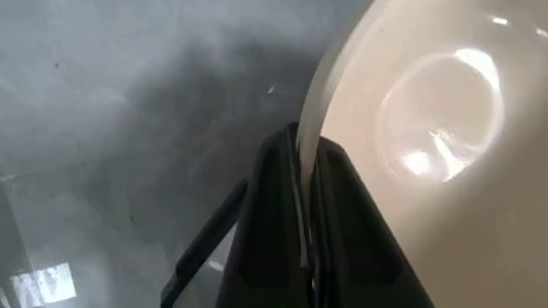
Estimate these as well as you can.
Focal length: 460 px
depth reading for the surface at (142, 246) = 672 millimeters.
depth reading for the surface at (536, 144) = 162 millimeters.
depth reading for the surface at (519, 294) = 147 millimeters.
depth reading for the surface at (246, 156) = 647 millimeters.
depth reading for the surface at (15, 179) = 606 millimeters.
